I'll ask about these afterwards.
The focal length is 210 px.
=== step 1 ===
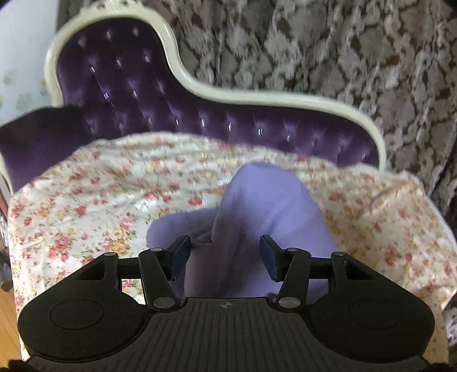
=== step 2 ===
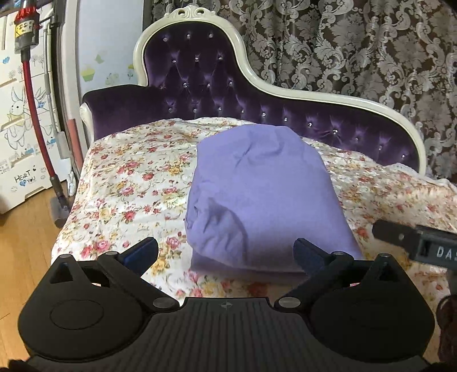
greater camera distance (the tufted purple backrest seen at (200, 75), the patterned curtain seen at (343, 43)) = The tufted purple backrest
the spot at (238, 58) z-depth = 73.6 centimetres
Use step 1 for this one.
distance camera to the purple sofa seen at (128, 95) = 59.6 centimetres
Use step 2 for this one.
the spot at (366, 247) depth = 27.9 centimetres
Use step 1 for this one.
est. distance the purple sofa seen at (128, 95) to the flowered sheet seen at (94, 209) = 44.7 centimetres
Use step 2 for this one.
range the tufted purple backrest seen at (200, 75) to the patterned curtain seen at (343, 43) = 56.9 centimetres
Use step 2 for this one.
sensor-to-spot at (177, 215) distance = 32.9 centimetres
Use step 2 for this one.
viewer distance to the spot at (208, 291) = 22.7 centimetres
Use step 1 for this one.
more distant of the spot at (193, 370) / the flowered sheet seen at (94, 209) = The flowered sheet seen at (94, 209)
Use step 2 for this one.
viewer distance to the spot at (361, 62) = 52.5 centimetres
